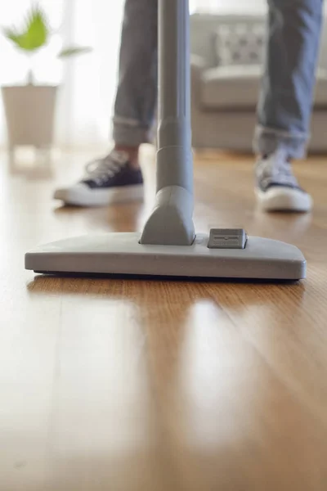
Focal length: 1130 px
Of the white rubber sole seen at (99, 195) and pixel (257, 335), the camera is farther from the white rubber sole seen at (99, 195).
The Euclidean distance from the navy blue sneaker seen at (105, 183) to the rolled-up jeans cuff seen at (279, 141) measures 0.44 m.
From where the picture was taken, the navy blue sneaker seen at (105, 183) is about 2.77 m away.
For pixel (6, 335) versus the rolled-up jeans cuff seen at (279, 141), closer to the camera is pixel (6, 335).
Going straight from the white rubber sole seen at (99, 195) to pixel (9, 398) covers 1.26 m.
